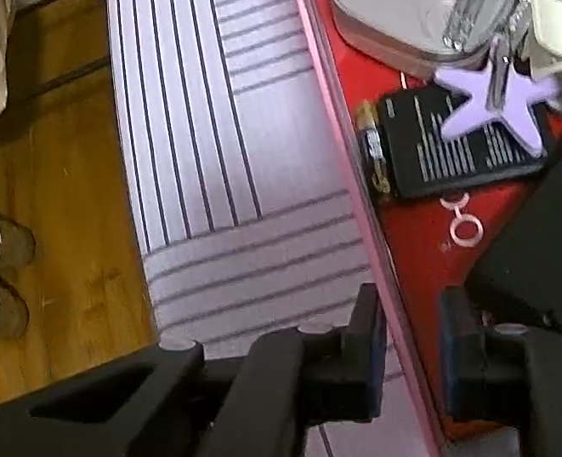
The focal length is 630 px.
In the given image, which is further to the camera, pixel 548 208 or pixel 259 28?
pixel 259 28

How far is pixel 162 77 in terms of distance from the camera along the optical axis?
296 mm

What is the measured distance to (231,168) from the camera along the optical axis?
270 mm

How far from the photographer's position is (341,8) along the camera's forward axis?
0.239 metres

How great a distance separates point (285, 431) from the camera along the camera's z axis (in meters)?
0.075

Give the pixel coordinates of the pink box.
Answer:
[391, 275]

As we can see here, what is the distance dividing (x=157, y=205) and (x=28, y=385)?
91.4cm

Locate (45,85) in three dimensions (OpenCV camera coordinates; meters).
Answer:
(-0.450, -0.251, 1.111)

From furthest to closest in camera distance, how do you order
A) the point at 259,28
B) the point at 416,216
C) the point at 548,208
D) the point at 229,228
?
the point at 259,28, the point at 229,228, the point at 416,216, the point at 548,208

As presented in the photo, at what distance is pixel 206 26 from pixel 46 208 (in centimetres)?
93.4

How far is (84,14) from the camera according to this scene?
124.5 cm

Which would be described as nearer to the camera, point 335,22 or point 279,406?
point 279,406

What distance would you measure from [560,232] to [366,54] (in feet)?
0.366

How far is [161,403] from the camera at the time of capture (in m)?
0.082

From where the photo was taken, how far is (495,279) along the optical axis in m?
0.194

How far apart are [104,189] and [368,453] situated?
970mm

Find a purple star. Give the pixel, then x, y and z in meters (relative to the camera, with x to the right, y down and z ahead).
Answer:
(497,105), at (0.079, -0.045, 0.218)

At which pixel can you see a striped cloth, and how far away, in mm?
[204,71], 291 mm

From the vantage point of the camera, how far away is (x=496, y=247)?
198 millimetres

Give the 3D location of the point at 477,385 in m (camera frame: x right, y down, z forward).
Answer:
(0.031, 0.026, 0.097)
